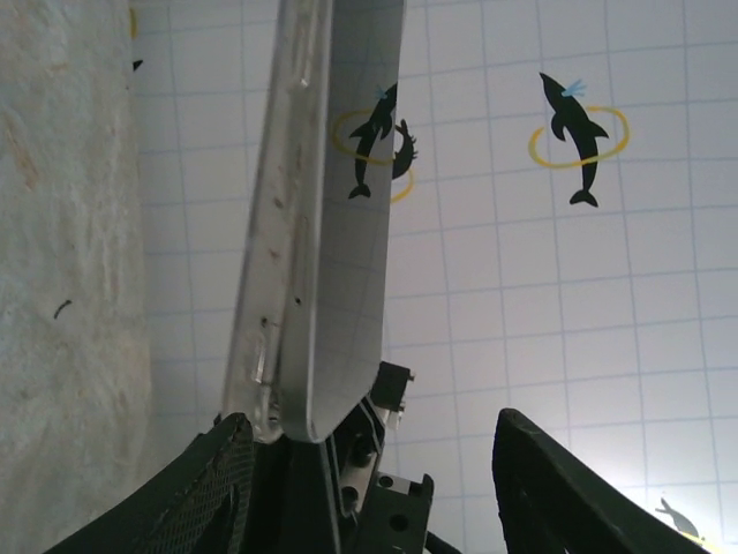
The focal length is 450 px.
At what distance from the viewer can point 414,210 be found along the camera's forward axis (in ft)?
1.975

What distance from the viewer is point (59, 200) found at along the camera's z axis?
0.388m

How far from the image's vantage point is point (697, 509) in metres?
0.599

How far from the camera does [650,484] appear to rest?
59.9 centimetres

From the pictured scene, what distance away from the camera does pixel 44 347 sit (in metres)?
0.358

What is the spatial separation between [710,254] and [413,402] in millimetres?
445

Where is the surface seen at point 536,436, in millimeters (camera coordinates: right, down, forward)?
(29, 27, 77)

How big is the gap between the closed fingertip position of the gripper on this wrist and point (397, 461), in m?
0.549

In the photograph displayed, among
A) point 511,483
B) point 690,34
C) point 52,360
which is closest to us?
point 511,483

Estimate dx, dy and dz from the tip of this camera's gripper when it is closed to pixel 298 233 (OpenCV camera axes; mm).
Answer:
(-17, -43, 8)

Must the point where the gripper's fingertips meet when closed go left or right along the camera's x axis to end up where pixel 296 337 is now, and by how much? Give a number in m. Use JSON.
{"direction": "left", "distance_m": 0.018}

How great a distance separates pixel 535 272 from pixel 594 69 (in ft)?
0.930

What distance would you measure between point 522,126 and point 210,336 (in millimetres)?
502

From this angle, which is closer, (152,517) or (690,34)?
(152,517)

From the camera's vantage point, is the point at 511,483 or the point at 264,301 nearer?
the point at 511,483

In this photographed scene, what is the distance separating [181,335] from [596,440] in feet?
1.877

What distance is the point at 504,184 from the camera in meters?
0.601

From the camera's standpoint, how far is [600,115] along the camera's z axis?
0.600 m

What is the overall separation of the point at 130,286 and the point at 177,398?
0.184m

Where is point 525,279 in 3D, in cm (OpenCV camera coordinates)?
(21.0, 0.1, 60.1)

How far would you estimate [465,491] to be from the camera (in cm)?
60.0

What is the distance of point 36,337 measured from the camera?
13.81 inches

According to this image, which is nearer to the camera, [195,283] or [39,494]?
[39,494]

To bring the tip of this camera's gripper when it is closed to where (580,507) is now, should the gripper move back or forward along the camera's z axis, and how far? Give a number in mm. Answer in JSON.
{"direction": "back", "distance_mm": 36}

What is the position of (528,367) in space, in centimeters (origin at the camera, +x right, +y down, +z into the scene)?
(21.4, 11.7, 60.1)

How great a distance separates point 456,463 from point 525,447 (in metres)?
0.575

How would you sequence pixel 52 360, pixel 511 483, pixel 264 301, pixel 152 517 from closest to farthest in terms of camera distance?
pixel 152 517 < pixel 511 483 < pixel 264 301 < pixel 52 360
